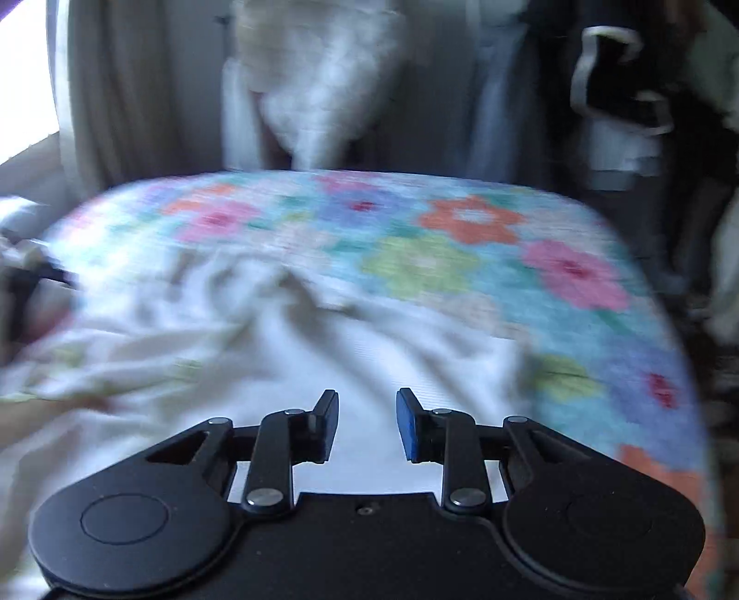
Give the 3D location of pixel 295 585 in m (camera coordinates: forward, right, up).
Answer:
(0.038, -0.009, -0.037)

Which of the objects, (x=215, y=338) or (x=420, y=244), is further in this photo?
(x=420, y=244)

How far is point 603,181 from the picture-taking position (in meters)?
0.754

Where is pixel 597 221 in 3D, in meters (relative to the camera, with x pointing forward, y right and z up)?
(0.505, 0.426, 0.185)

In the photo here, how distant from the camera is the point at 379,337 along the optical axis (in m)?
0.329

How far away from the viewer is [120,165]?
1004 millimetres

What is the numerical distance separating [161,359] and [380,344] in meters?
0.231

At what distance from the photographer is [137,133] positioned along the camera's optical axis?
102.2 cm

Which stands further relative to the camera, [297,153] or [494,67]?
[297,153]

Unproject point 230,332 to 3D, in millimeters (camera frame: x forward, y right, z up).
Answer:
(349, -139, -10)

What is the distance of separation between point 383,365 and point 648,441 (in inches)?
9.89

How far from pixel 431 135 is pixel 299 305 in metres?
0.769

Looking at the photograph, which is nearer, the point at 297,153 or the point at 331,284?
the point at 331,284

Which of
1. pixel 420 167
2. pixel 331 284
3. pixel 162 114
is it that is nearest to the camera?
pixel 331 284

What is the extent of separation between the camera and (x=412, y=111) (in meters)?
0.857

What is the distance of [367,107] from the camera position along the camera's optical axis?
76.0 cm

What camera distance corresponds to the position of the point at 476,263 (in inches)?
15.96

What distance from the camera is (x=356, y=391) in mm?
285

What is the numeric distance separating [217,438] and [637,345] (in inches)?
15.26

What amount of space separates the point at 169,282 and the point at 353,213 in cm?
30.2

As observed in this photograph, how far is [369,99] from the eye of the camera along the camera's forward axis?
73.8 centimetres

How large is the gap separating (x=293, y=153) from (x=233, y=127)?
244mm

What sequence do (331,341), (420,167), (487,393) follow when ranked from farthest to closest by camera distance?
(420,167) > (331,341) > (487,393)
